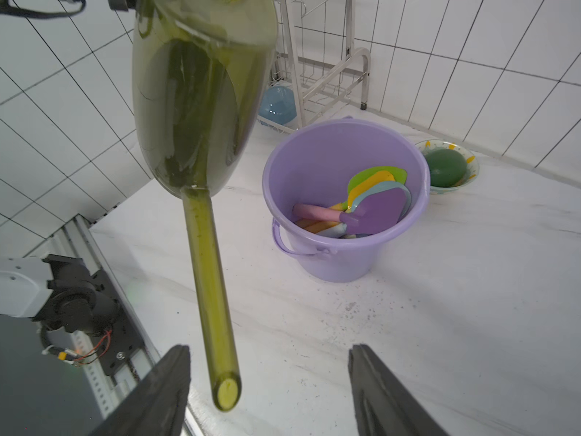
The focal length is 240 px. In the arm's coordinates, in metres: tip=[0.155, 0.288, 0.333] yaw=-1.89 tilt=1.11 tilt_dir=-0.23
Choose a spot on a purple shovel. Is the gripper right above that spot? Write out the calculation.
Purple shovel: pixel (375, 215)
Spot straight below the gripper: (308, 398)
Offset right in the picture ≈ 0.118 m
Offset up in the picture ≈ 0.197 m
Picture right, in the arm's axes = (cos(yaw), sin(yaw)) = (cos(-1.89), sin(-1.89)) = (-0.314, -0.949)
Picture up, in the arm's axes = (-sin(yaw), cos(yaw)) = (0.949, -0.314)
Move = offset right × picture right + offset up × picture up = 0.118 × (-0.314, -0.949) + 0.197 × (0.949, -0.314) = (0.150, -0.174) m
Target = tip + move = (0.155, 0.288) + (0.150, -0.174) = (0.305, 0.114) m
Length of the move = √(0.150² + (-0.174)²) = 0.230 m
Lined up (within 0.02 m)? 0.230 ≥ 0.02, so no
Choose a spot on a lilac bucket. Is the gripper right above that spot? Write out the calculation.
Lilac bucket: pixel (312, 164)
Spot straight below the gripper: (308, 398)
Offset right in the picture ≈ 0.040 m
Offset up in the picture ≈ 0.307 m
Picture right, in the arm's axes = (cos(yaw), sin(yaw)) = (cos(-1.89), sin(-1.89)) = (-0.314, -0.949)
Picture up, in the arm's axes = (-sin(yaw), cos(yaw)) = (0.949, -0.314)
Move = offset right × picture right + offset up × picture up = 0.040 × (-0.314, -0.949) + 0.307 × (0.949, -0.314) = (0.279, -0.134) m
Target = tip + move = (0.155, 0.288) + (0.279, -0.134) = (0.434, 0.154) m
Length of the move = √(0.279² + (-0.134)²) = 0.310 m
Lined up (within 0.02 m)? 0.310 ≥ 0.02, so no
